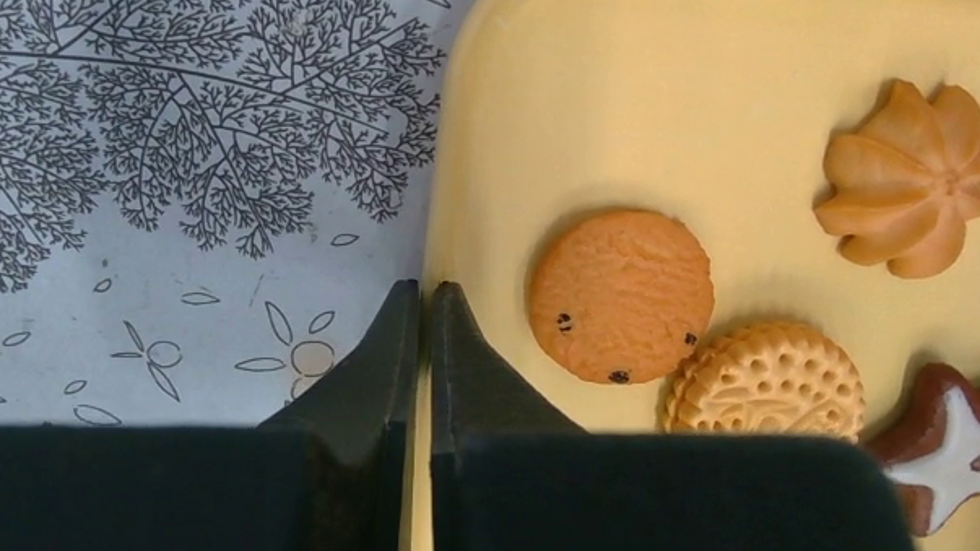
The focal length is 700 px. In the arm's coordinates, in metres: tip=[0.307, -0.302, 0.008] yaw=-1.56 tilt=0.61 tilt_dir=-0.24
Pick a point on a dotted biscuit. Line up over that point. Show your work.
Dotted biscuit: at (772, 379)
Going straight down, the gripper lands at: (425, 288)
Gap right in the picture ≈ 0.078 m
Gap up in the picture ≈ -0.022 m
Picture right, in the arm's axes = (cos(yaw), sin(yaw)) = (cos(-1.56), sin(-1.56)) = (0.011, -1.000)
Picture up, in the arm's axes = (-sin(yaw), cos(yaw)) = (1.000, 0.011)
Move = gap right * picture right + gap up * picture up = 0.078 * (0.011, -1.000) + (-0.022) * (1.000, 0.011) = (-0.021, -0.078) m
Target = tip + move = (0.307, -0.302) + (-0.021, -0.078) = (0.286, -0.380) m
Distance to move = sqrt((-0.021)^2 + (-0.078)^2) = 0.081 m
Already lined up (within 0.02 m)? 0.081 >= 0.02, so no
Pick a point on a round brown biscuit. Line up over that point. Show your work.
Round brown biscuit: at (620, 306)
Going straight down, the gripper lands at: (425, 288)
Gap right in the picture ≈ 0.041 m
Gap up in the picture ≈ -0.002 m
Picture right, in the arm's axes = (cos(yaw), sin(yaw)) = (cos(-1.56), sin(-1.56)) = (0.011, -1.000)
Picture up, in the arm's axes = (-sin(yaw), cos(yaw)) = (1.000, 0.011)
Move = gap right * picture right + gap up * picture up = 0.041 * (0.011, -1.000) + (-0.002) * (1.000, 0.011) = (-0.002, -0.041) m
Target = tip + move = (0.307, -0.302) + (-0.002, -0.041) = (0.305, -0.343) m
Distance to move = sqrt((-0.002)^2 + (-0.041)^2) = 0.041 m
Already lined up (within 0.02 m)? 0.041 >= 0.02, so no
